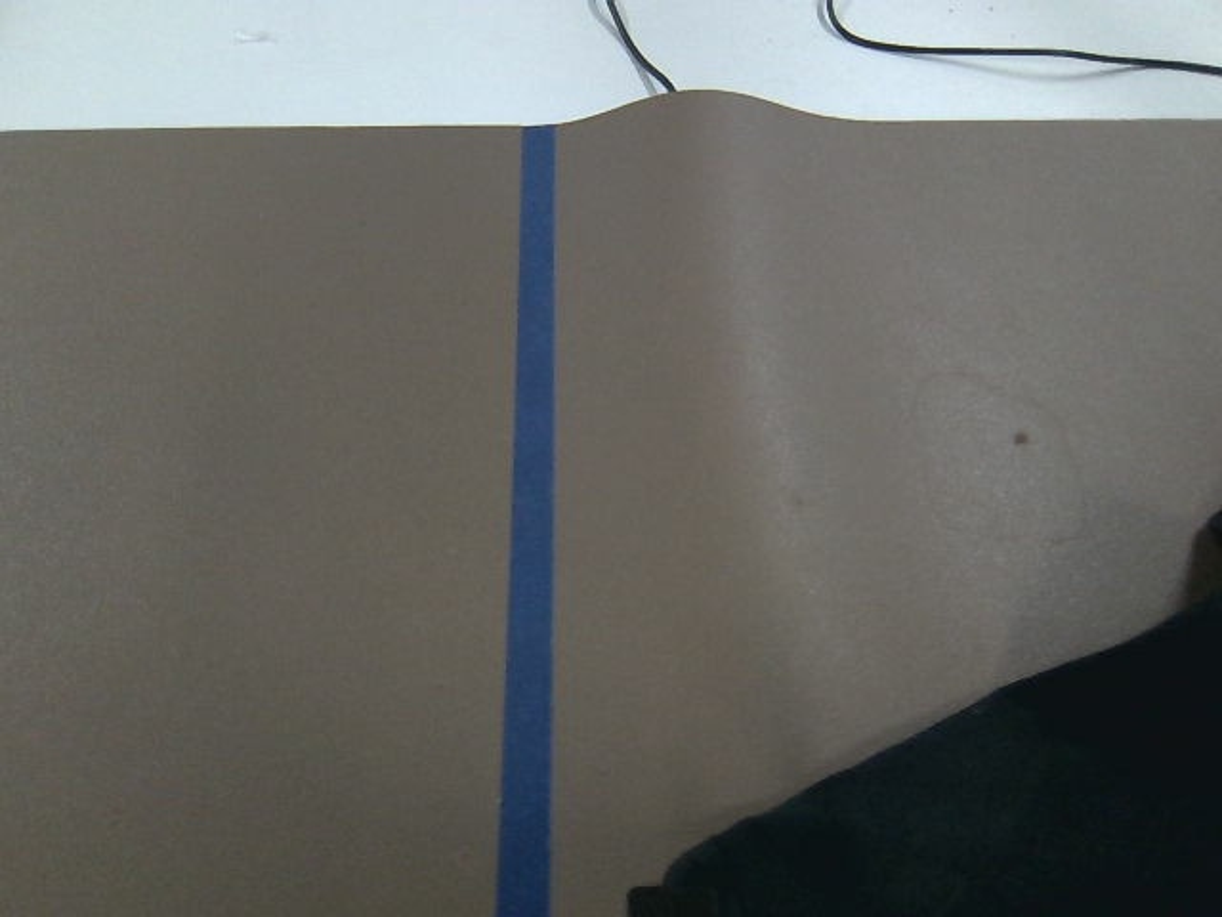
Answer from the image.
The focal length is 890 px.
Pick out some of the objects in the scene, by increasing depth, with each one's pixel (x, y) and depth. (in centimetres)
1. blue tape strip: [524, 851]; 17.2 cm
2. black cloth: [1091, 786]; 17.6 cm
3. brown mat: [865, 432]; 22.1 cm

